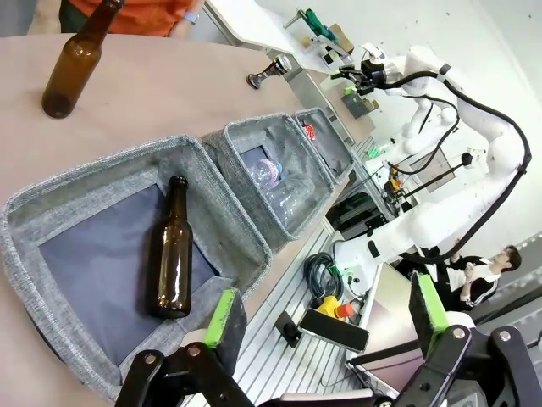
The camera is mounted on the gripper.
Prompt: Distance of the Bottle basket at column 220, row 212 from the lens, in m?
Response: 0.430 metres

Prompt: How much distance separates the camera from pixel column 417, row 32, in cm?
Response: 259.4 centimetres

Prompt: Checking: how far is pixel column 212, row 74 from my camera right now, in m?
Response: 0.720 metres

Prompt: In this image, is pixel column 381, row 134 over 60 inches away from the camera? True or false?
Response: true

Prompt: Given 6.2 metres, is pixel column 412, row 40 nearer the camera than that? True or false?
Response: true

